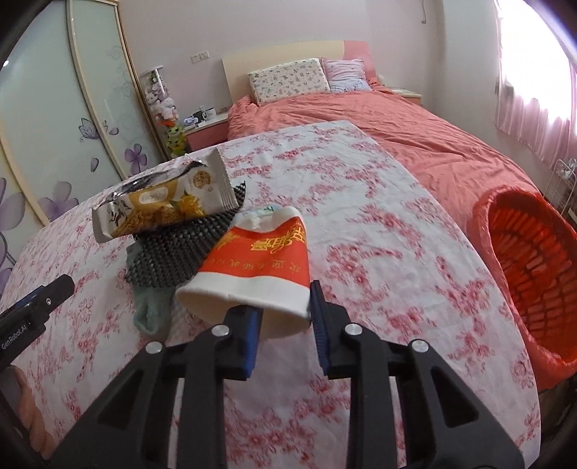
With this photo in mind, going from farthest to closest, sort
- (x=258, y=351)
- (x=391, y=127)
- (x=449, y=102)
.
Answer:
(x=449, y=102)
(x=391, y=127)
(x=258, y=351)

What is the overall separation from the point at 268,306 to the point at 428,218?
0.176 meters

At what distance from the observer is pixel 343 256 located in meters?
0.168

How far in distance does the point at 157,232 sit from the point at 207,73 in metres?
2.249

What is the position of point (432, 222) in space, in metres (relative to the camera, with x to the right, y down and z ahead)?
(0.137, -0.013, 0.176)

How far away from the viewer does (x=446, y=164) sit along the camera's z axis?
0.676 meters

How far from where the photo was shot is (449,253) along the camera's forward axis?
15.0 cm

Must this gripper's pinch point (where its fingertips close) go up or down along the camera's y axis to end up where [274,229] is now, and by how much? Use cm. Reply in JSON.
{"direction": "up", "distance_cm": 4.1}

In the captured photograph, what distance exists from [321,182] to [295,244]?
139 mm

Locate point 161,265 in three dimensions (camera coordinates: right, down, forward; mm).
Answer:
(-105, 25, 163)

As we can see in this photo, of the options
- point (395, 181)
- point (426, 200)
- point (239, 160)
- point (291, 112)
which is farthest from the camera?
point (291, 112)

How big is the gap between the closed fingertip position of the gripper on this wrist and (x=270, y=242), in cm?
3.5

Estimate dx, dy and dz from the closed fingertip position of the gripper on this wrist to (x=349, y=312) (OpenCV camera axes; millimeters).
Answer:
(40, 14, 7)

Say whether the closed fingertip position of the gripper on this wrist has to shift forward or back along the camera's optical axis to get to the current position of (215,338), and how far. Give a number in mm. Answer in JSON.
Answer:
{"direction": "back", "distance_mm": 60}

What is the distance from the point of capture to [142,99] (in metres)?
1.570

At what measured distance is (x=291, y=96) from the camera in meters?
1.662

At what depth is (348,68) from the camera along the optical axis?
1.652 metres

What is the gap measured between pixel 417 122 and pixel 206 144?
1.705 meters

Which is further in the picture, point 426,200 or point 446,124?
point 446,124

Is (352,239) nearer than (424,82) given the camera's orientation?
Yes

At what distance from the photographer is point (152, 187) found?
17.3cm

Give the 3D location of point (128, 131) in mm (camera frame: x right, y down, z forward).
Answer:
(-1373, -900, 1396)

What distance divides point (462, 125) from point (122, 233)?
3223 mm

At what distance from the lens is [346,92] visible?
1651 millimetres

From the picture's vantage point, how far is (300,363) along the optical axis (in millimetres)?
118

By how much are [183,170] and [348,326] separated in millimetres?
180

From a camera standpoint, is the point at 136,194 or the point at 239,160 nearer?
the point at 136,194
